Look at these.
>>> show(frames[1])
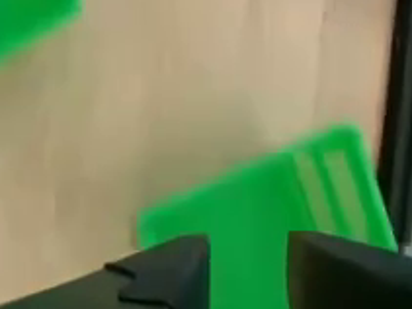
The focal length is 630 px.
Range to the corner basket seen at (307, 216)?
13.0 inches
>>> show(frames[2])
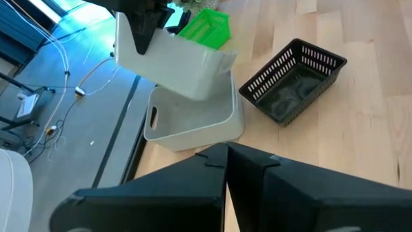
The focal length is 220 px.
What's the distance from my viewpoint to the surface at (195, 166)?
2.7 inches
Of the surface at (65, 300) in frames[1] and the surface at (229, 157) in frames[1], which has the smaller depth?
The surface at (65, 300) in frames[1]
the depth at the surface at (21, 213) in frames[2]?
6.7 inches
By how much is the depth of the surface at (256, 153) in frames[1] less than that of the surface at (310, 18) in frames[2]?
6.5 inches
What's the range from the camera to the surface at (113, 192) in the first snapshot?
12.4 inches
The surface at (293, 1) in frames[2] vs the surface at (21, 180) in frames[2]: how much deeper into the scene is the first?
14.7 inches
